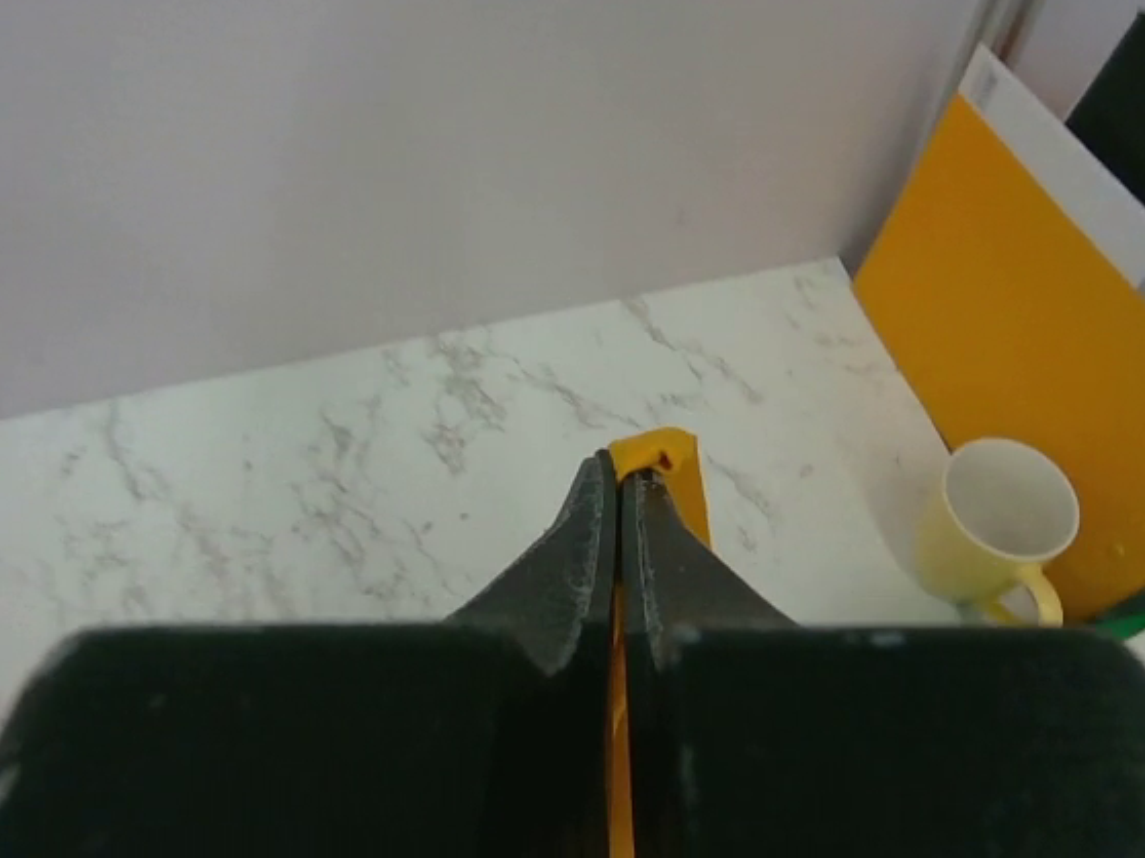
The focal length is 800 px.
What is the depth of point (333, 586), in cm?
54.0
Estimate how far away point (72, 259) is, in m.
0.52
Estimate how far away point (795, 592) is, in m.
0.54
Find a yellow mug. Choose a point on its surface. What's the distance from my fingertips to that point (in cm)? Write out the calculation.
Where the fingertips would meet: pixel (622, 479), depth ~ 14.9 cm
Yellow mug: pixel (1002, 510), depth ~ 51.4 cm
Ahead = object depth - fingertip depth = 51.4 - 14.9 = 36.5 cm
Right of the fingertips ~ 24.0 cm
Down from the fingertips ~ 7.1 cm
Straight-line distance = sqrt(ahead**2 + right**2 + down**2) = sqrt(36.5**2 + 24.0**2 + 7.1**2) = 44.3 cm
